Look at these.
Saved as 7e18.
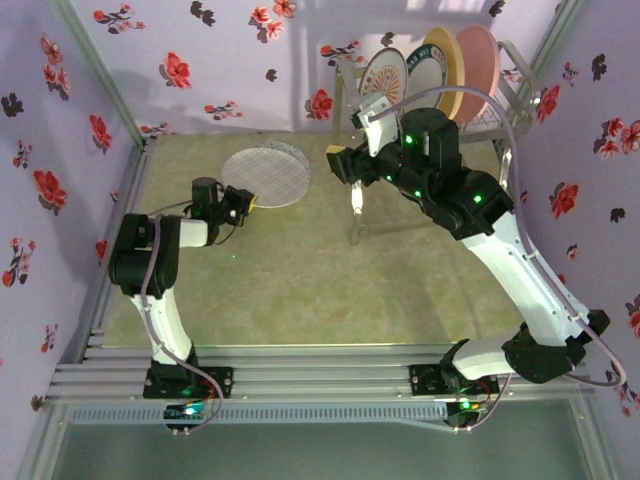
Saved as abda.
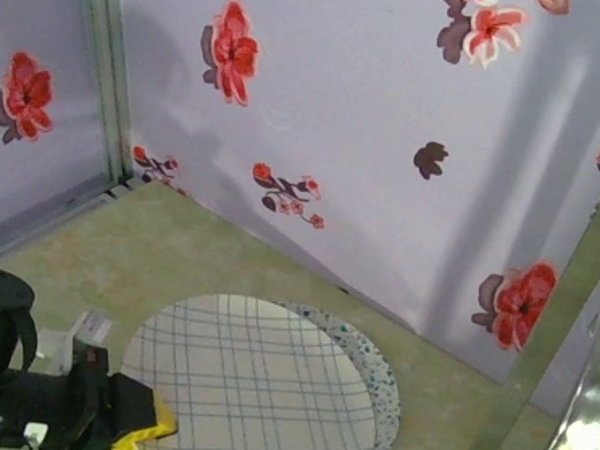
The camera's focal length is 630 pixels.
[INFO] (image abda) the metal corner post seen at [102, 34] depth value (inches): 32.3
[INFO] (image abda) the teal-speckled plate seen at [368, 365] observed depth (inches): 26.3
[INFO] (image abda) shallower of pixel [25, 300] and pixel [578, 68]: pixel [25, 300]
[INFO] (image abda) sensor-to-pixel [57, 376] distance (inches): 19.4
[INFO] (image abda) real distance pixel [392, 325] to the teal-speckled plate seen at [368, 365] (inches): 3.4
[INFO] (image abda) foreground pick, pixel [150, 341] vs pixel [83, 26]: pixel [150, 341]
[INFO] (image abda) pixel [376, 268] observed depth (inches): 28.8
